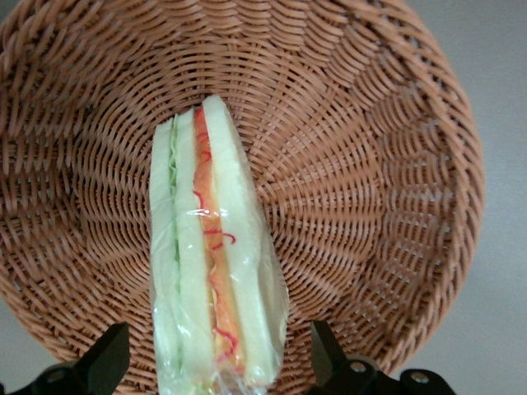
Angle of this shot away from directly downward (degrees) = 17
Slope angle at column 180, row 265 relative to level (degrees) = 41
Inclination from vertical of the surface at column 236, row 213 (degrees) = 46
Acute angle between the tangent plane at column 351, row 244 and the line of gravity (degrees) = 80
